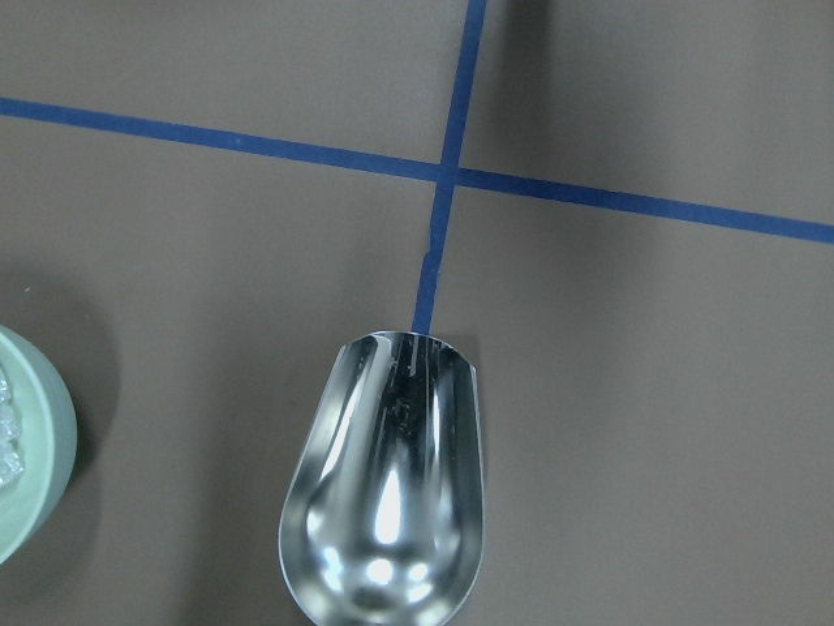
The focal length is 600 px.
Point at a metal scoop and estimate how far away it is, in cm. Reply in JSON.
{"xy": [381, 534], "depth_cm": 29.5}
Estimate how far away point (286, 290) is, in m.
0.335
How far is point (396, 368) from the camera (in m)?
0.314
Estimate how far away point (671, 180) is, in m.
0.329
